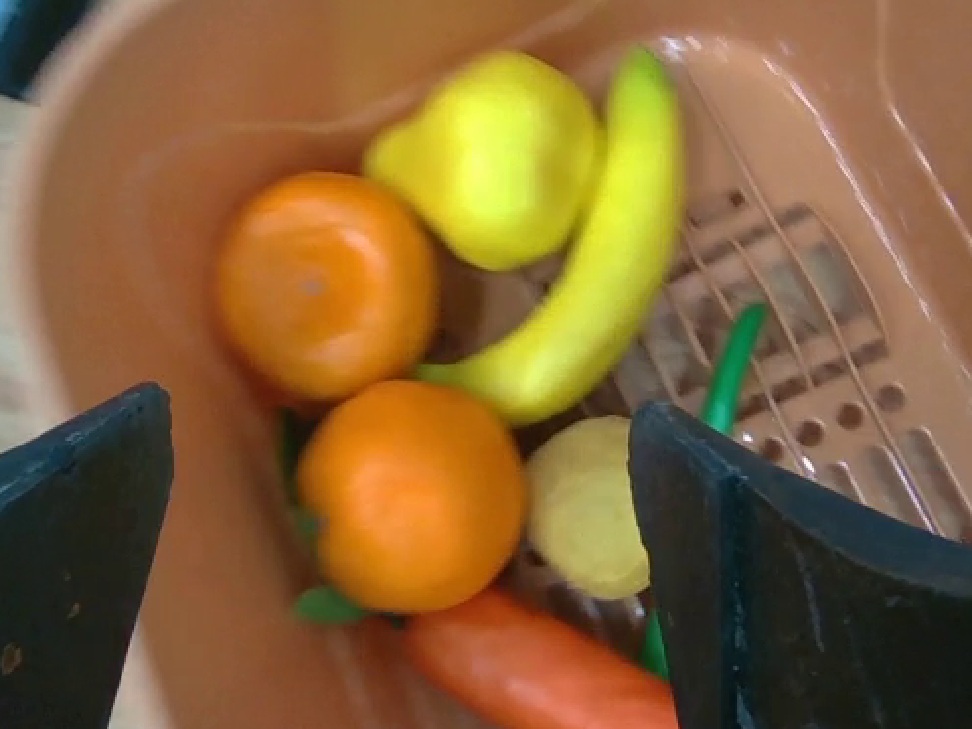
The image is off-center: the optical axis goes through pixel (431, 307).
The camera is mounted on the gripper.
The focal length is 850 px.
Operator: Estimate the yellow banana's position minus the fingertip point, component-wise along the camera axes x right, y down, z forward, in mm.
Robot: (46, 1, 141)
